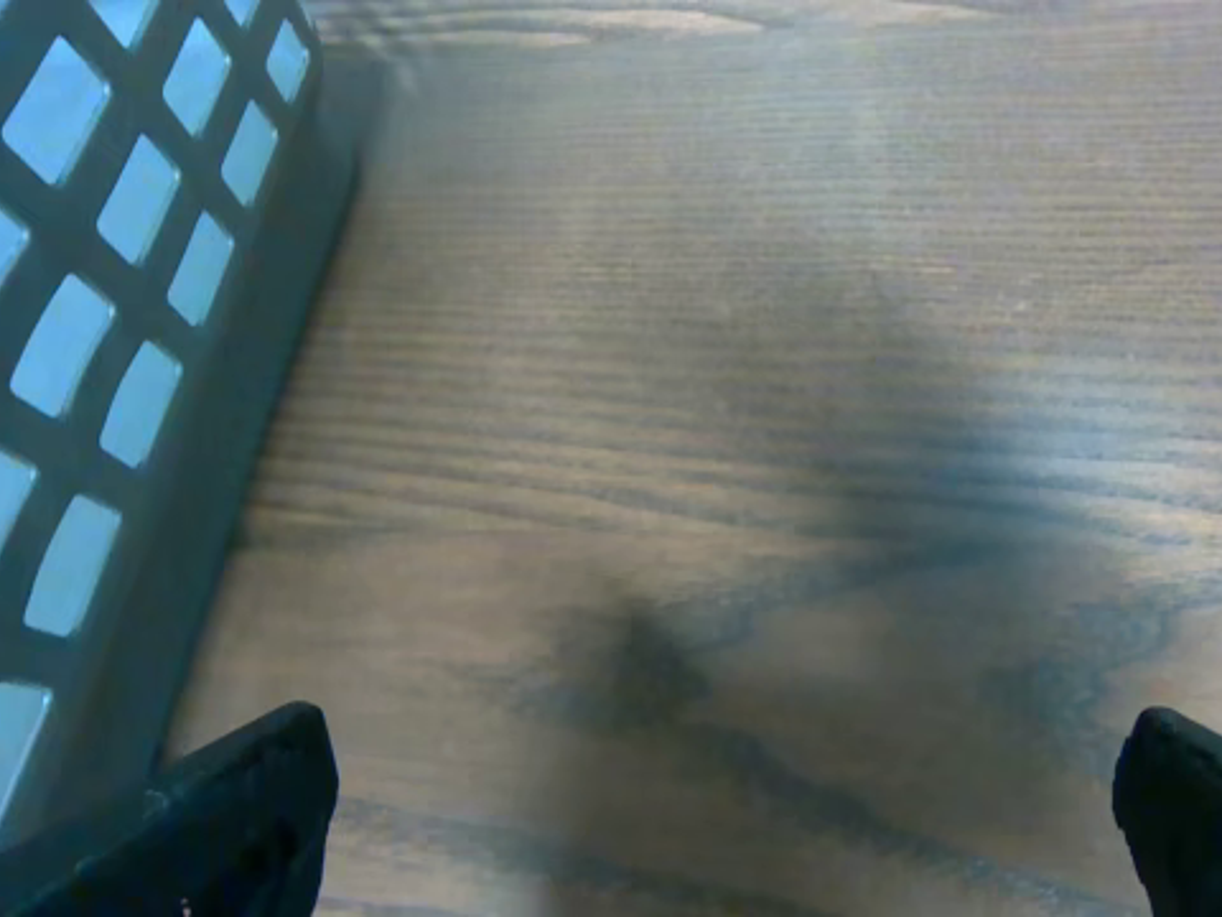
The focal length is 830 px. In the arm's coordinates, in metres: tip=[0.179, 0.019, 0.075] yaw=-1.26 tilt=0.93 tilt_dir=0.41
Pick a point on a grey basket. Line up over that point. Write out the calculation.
Grey basket: at (128, 166)
Where the gripper would land: (765, 806)
Error right in the image ≈ -0.120 m
Error up in the image ≈ 0.112 m
Image right, in the arm's axes = (cos(yaw), sin(yaw)) = (cos(-1.26), sin(-1.26)) = (0.306, -0.952)
Image up, in the arm's axes = (-sin(yaw), cos(yaw)) = (0.952, 0.306)
Move = error right · image right + error up · image up = -0.120 · (0.306, -0.952) + 0.112 · (0.952, 0.306) = (0.070, 0.149) m
New position = tip + move = (0.179, 0.019) + (0.070, 0.149) = (0.249, 0.168) m
Length of the move = √(0.070² + 0.149²) = 0.165 m
Lined up to begin with (within 0.02 m)? 0.165 ≥ 0.02, so no
